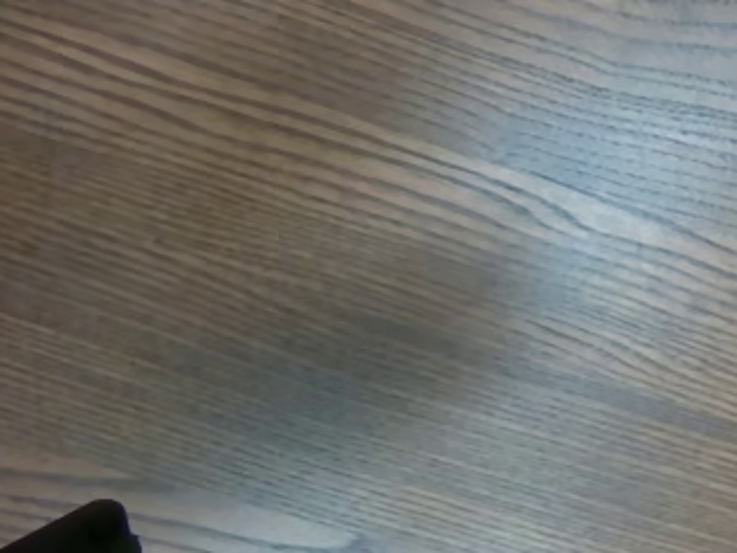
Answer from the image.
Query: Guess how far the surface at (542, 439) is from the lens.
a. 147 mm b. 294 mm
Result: b
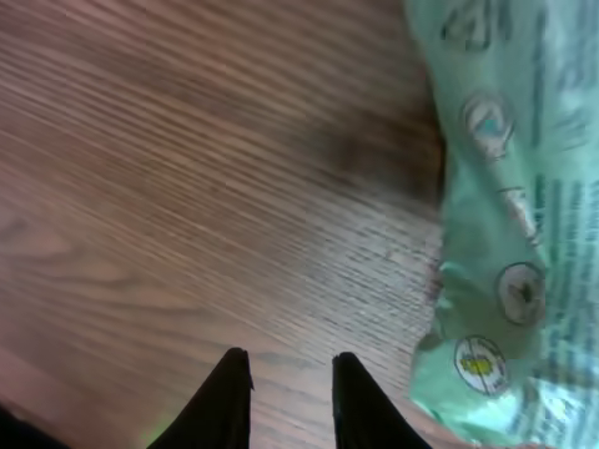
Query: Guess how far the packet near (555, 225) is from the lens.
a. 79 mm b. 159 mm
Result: a
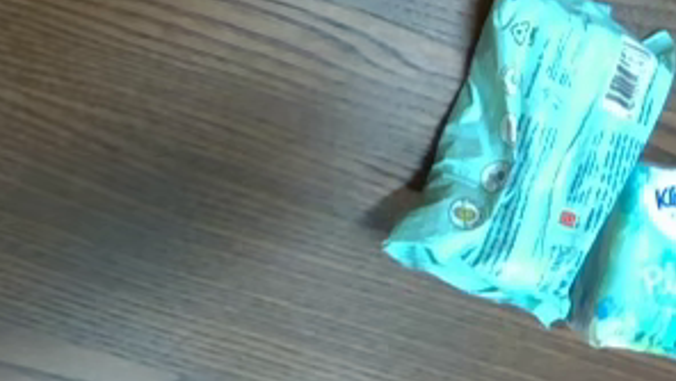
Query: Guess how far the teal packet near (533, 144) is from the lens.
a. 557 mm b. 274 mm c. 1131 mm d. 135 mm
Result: b
